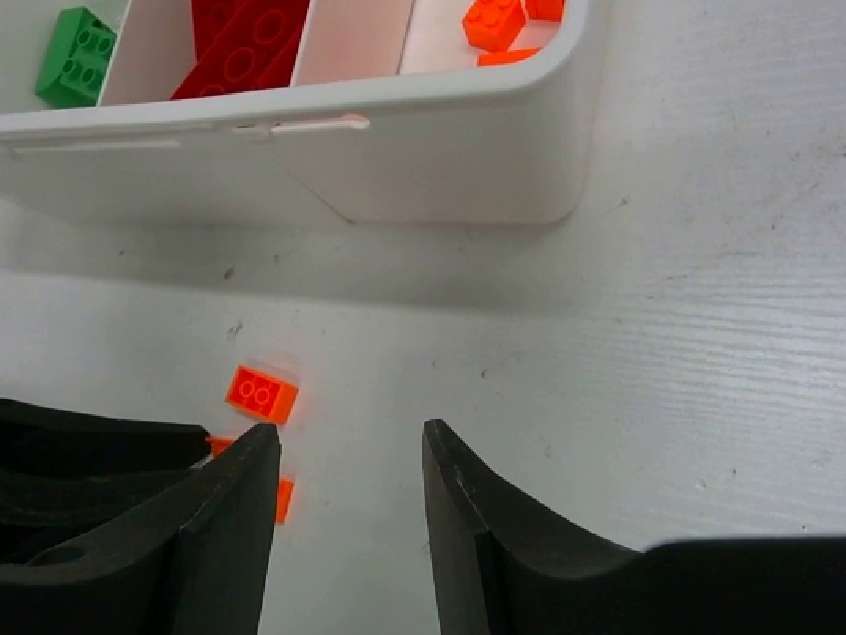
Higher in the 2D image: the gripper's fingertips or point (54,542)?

the gripper's fingertips

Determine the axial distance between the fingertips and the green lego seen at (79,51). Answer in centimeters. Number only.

22.8

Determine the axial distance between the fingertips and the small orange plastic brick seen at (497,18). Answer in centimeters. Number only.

15.1

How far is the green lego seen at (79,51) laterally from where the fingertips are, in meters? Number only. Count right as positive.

-0.137

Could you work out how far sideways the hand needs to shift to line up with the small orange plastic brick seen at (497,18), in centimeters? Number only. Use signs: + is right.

5.0

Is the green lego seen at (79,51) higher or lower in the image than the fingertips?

higher

